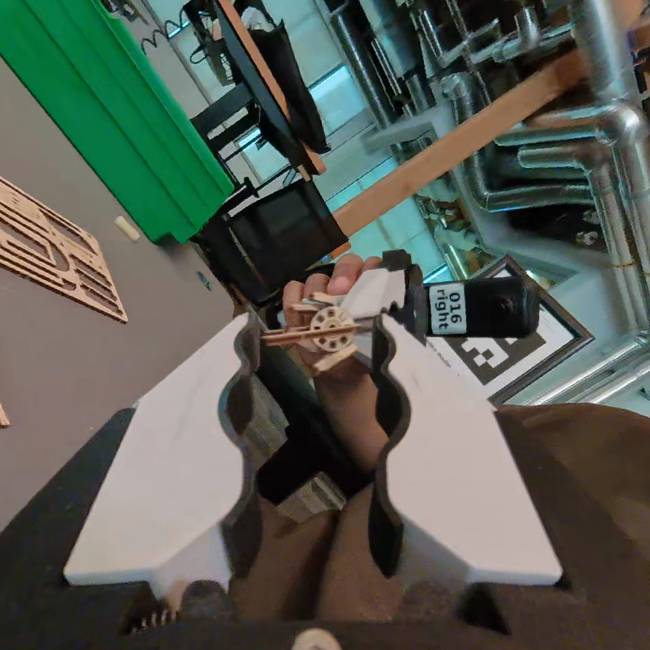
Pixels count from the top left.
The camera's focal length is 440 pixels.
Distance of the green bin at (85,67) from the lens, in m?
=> Maybe 0.44 meters.
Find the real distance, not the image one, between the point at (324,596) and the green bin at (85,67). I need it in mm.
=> I get 499 millimeters.
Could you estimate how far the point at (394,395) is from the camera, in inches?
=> Its depth is about 4 inches.
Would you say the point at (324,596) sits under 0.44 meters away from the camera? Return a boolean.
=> true
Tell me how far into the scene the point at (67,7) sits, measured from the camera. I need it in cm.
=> About 42 centimeters.
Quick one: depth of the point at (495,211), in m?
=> It's 4.07 meters away.
